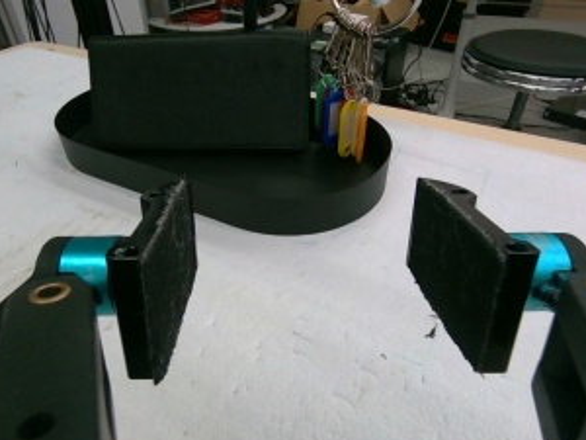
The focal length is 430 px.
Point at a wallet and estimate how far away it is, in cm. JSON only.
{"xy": [196, 90], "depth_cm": 34.8}
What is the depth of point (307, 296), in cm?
23.9
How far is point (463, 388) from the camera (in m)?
0.19
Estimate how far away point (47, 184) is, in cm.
33.7
